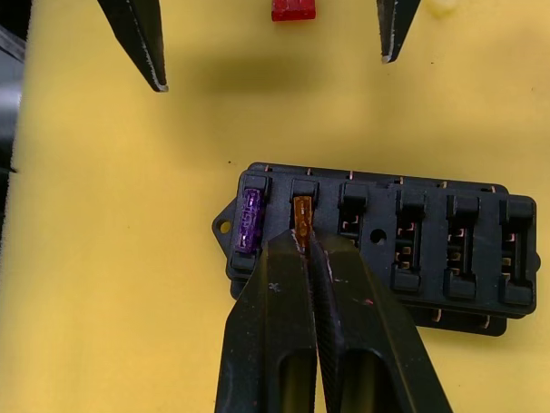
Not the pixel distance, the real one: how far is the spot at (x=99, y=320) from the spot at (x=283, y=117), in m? 0.10 m
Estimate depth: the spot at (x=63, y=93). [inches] 6 in
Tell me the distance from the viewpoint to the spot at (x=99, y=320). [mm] 131 mm
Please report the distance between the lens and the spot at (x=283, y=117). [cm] 14 cm
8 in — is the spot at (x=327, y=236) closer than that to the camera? yes
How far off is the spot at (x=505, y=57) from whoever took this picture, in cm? 14 cm
